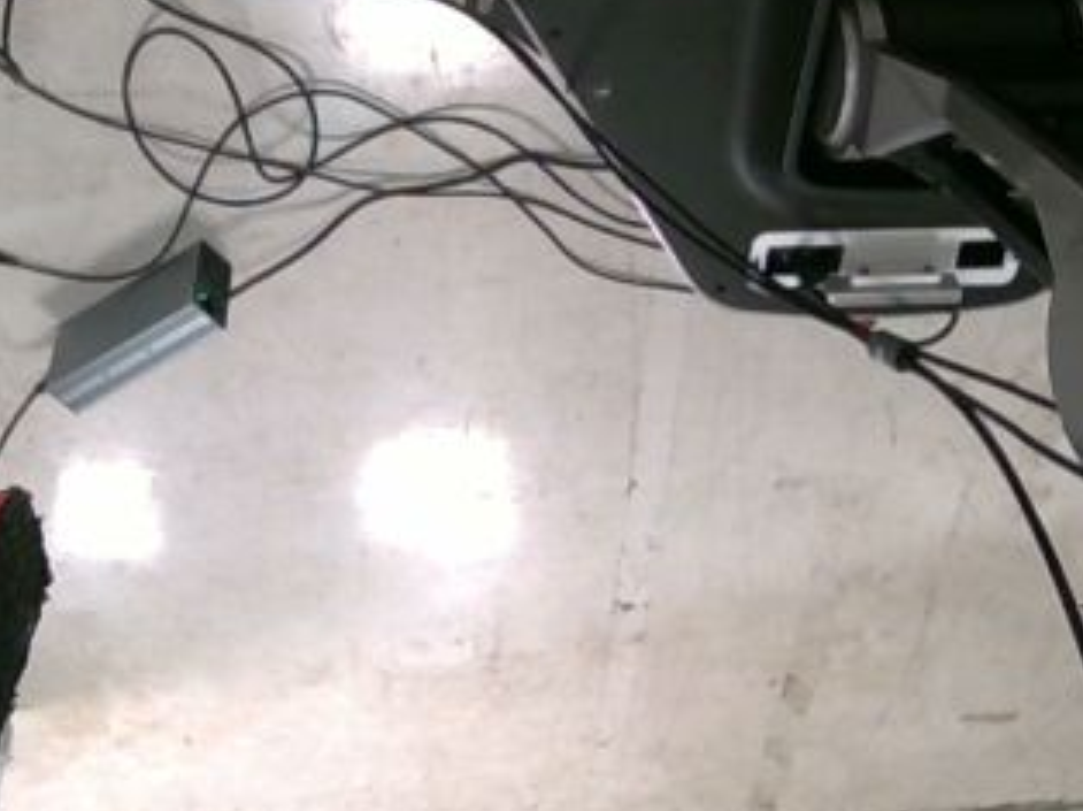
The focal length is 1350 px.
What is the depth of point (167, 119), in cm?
133.1
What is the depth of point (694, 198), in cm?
100.3
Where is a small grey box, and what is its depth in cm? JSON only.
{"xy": [136, 336], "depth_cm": 137.5}
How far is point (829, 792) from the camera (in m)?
2.339
